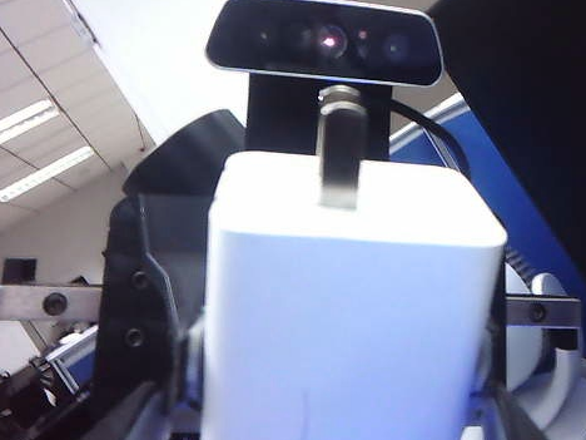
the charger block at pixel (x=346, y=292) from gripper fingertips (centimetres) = 2.8
